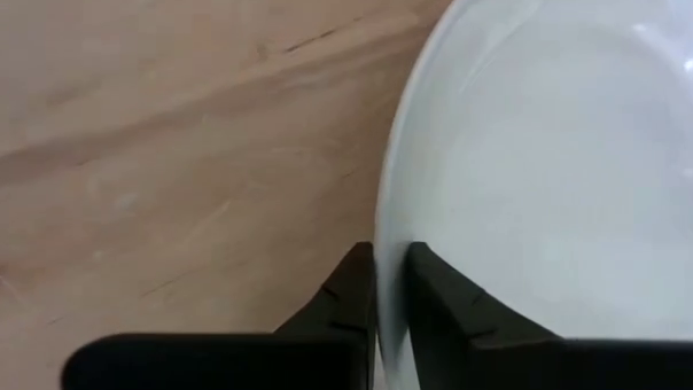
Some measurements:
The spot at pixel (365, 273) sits 81 millimeters from the camera.
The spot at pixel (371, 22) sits 133 millimeters from the camera.
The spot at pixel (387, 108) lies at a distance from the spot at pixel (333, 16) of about 37 millimeters.
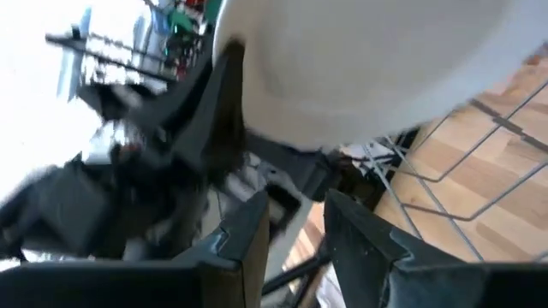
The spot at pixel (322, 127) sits 234 millimeters from the camera.
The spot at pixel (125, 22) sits 3302 millimeters from the camera.
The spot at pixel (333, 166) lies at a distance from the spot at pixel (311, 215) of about 271 millimeters.
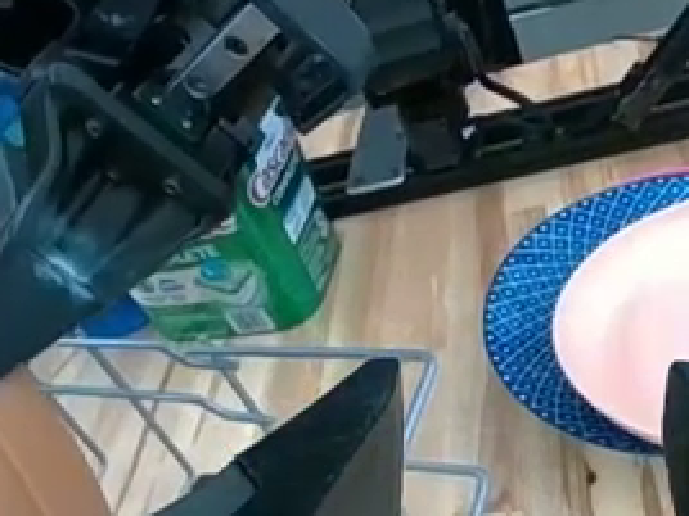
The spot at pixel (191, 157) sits 236 millimeters from the camera.
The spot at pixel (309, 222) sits 620 millimeters from the camera.
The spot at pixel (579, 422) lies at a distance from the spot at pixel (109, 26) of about 281 millimeters.
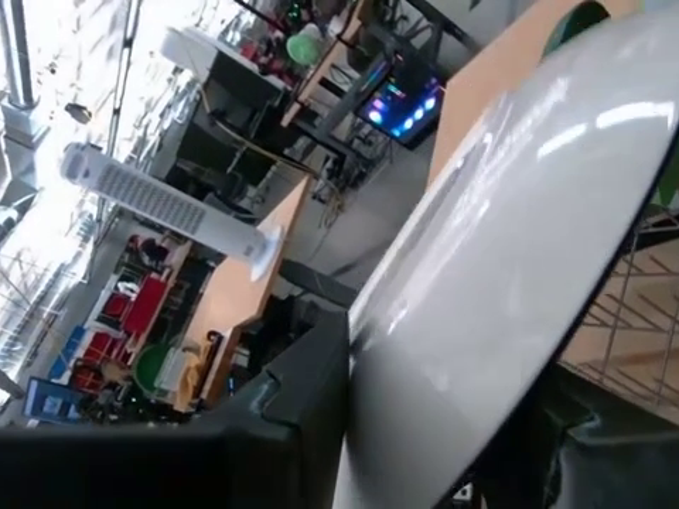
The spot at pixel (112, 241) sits 4774 millimeters from the camera.
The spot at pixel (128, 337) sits 4137 millimeters from the camera.
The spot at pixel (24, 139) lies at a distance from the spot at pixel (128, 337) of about 2154 millimeters.
